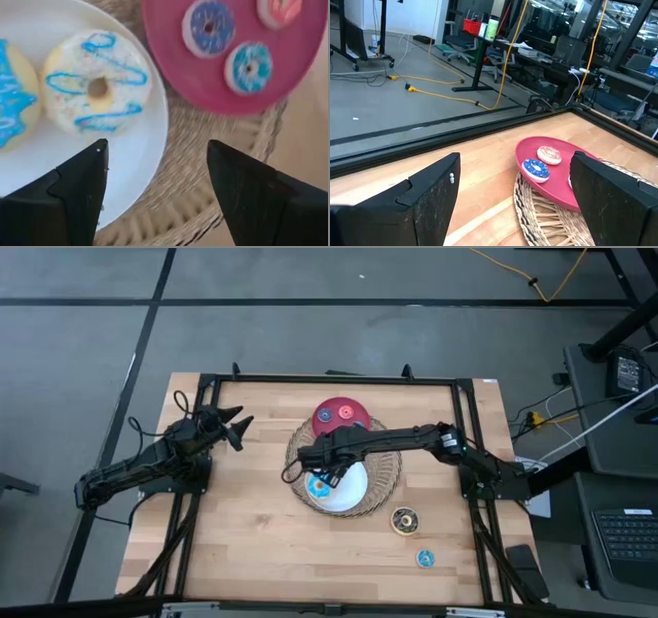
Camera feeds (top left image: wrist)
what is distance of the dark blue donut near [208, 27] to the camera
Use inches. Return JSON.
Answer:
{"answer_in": 8.0}
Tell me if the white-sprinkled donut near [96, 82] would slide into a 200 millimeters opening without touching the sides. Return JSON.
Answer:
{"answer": true}
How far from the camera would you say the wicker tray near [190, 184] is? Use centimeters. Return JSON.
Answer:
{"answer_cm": 25.2}
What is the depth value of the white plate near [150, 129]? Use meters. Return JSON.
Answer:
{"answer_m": 0.208}
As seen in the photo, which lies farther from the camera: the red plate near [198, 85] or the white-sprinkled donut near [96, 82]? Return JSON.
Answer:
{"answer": "red plate"}
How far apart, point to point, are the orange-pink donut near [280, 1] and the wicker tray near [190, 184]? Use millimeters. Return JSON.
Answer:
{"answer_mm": 201}
